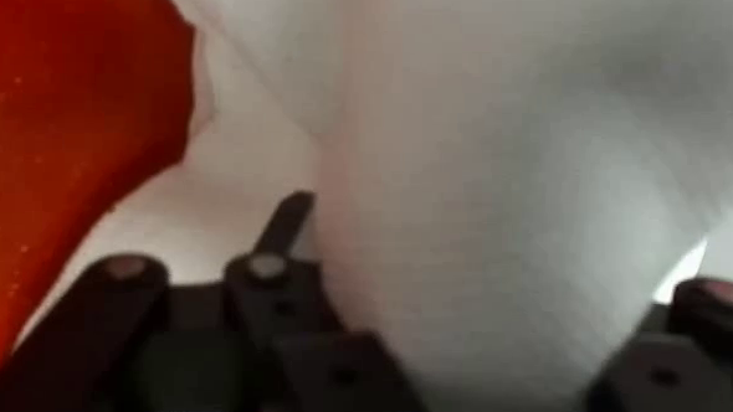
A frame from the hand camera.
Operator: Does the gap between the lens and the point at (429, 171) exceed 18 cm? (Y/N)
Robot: N
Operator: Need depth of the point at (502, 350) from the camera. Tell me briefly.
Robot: Its depth is about 11.0 cm.
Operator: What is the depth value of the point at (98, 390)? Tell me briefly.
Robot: 10.2 cm from the camera.
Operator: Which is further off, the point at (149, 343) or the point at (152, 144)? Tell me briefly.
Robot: The point at (152, 144) is farther.
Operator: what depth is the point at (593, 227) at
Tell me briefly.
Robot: I'd say 10.6 cm.
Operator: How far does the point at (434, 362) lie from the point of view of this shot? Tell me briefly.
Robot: 11.1 cm.
